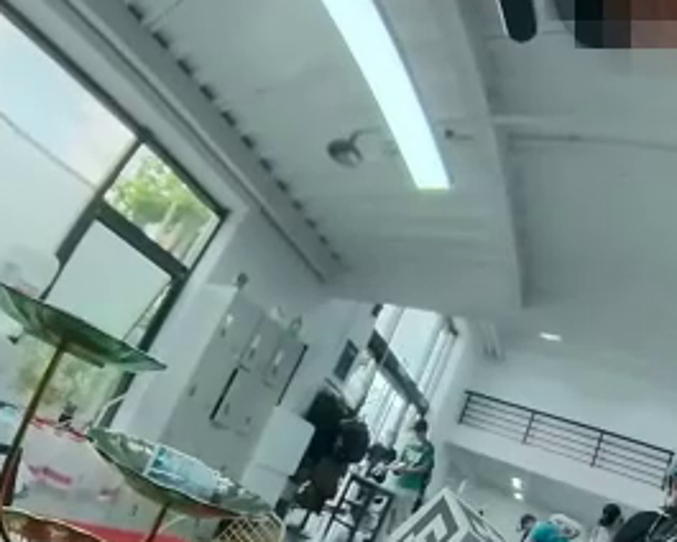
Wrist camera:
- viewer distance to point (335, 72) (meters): 2.2
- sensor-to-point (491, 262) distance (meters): 3.0
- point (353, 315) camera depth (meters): 4.5
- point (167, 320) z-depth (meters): 2.9
